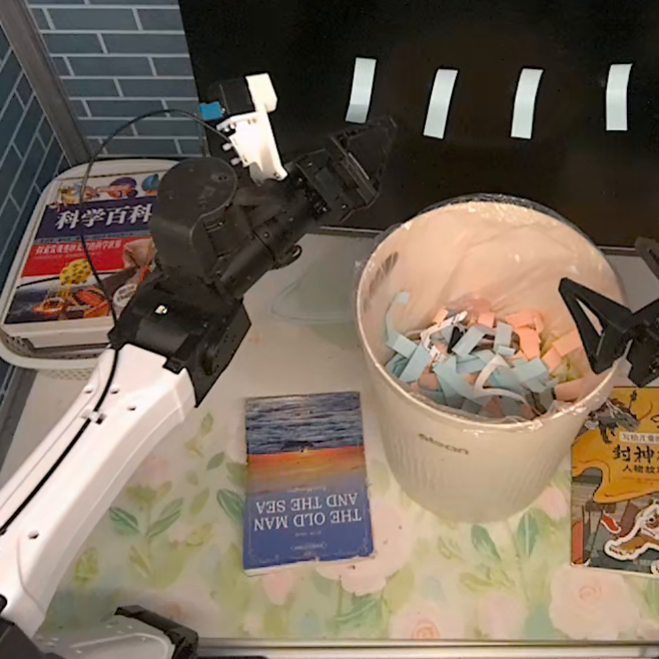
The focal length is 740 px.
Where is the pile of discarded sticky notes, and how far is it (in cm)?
(477, 361), 85.7 cm
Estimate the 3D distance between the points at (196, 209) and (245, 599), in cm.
51.6
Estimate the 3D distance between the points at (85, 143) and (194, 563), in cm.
69.6
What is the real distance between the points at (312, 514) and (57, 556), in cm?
44.9
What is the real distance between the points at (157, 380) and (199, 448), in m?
0.462
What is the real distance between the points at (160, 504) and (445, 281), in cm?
43.1
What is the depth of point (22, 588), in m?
0.409
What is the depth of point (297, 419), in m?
0.936
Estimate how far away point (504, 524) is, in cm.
87.0
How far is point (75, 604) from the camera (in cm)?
80.6
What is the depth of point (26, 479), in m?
0.449
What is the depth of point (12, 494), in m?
0.441
